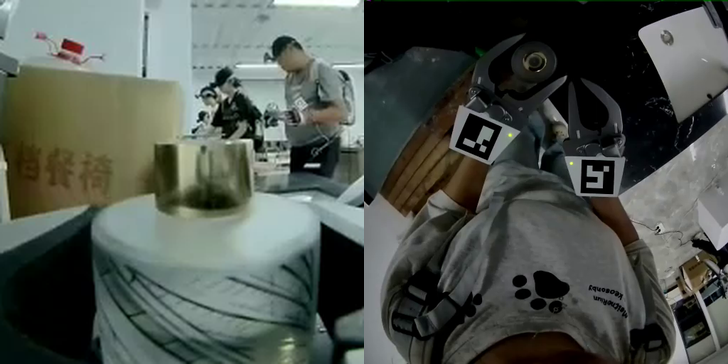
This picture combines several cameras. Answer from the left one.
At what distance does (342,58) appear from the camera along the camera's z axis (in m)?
4.01

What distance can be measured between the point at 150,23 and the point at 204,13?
0.82m

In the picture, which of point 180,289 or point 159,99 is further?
point 159,99

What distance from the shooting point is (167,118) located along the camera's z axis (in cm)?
57.5

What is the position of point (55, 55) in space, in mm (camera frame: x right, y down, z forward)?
(-337, -305, 597)

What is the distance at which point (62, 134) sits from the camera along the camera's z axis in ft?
1.86

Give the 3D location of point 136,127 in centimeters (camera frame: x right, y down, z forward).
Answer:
(-10.1, -11.5, 57.1)

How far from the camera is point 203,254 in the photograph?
2.79 inches

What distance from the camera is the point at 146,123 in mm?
572

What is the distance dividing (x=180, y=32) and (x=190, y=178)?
2.06m

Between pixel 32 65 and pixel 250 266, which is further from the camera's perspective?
pixel 32 65

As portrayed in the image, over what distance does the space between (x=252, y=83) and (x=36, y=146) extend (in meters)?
4.67

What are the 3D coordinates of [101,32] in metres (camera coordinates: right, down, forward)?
(-0.380, -0.645, 1.033)

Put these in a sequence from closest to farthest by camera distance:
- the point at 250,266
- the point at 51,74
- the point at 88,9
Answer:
the point at 250,266 → the point at 51,74 → the point at 88,9

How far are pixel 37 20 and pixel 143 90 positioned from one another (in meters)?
0.93

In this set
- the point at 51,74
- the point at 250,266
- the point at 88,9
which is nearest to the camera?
the point at 250,266

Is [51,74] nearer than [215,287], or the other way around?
[215,287]

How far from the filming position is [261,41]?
161.87 inches

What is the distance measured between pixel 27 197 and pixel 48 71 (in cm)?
29.8

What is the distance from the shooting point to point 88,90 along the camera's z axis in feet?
1.80

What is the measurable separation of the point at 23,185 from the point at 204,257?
25.21 inches

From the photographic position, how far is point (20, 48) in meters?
1.04

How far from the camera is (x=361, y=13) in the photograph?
2.98m
